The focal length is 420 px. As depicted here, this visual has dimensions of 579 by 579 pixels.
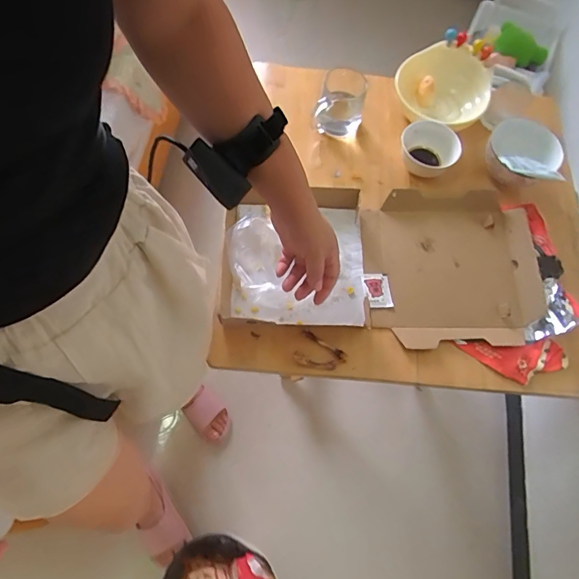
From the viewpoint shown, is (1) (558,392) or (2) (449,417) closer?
(1) (558,392)

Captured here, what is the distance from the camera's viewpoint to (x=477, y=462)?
113.1cm

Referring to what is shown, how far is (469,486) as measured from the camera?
1.10m

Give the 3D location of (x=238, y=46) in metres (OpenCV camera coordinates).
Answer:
(-0.045, -0.218, 0.398)

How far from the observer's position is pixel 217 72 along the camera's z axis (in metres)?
0.39

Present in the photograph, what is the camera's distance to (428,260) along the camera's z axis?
0.76 m

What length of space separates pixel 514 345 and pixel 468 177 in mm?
391

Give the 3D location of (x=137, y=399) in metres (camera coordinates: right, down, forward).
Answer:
(-0.190, 0.139, 0.531)

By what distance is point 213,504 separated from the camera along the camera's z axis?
1.28 meters

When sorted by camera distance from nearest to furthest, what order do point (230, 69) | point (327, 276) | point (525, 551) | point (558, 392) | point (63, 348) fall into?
point (63, 348)
point (230, 69)
point (327, 276)
point (558, 392)
point (525, 551)

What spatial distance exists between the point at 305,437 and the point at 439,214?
0.73 m

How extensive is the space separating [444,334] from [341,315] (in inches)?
6.90

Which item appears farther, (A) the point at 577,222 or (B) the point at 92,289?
(A) the point at 577,222

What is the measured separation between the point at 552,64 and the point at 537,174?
75.2 centimetres

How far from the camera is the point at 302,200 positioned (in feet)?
1.54

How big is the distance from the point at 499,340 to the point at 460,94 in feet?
1.72

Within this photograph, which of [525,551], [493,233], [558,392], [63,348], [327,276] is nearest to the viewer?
[63,348]

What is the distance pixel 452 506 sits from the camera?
42.85 inches

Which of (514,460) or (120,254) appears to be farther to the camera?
(514,460)

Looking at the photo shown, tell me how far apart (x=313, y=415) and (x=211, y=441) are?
0.974ft

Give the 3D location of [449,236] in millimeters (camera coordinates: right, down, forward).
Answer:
(292, -94, 773)

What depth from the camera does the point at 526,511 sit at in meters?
1.04

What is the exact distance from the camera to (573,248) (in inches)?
31.53
